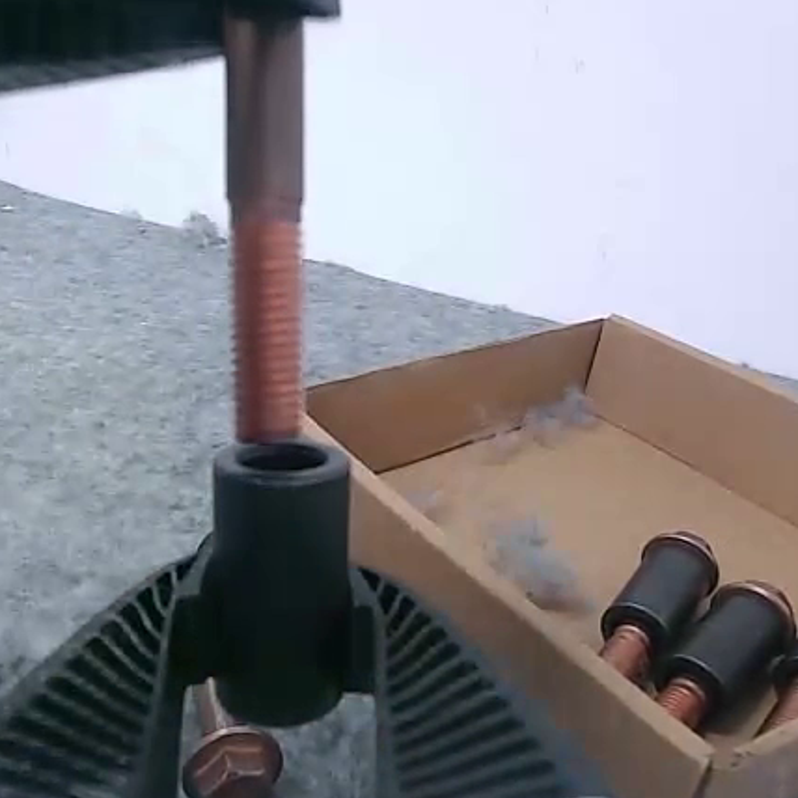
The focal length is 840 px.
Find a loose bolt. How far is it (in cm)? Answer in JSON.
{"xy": [228, 761], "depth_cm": 17.1}
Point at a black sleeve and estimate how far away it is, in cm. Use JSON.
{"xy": [276, 578], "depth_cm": 10.9}
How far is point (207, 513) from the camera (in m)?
0.275
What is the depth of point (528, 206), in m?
0.437
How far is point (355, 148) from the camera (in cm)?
47.3
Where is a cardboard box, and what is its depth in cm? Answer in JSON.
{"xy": [541, 646], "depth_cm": 16.8}
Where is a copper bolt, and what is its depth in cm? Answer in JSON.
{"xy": [265, 271], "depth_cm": 10.5}
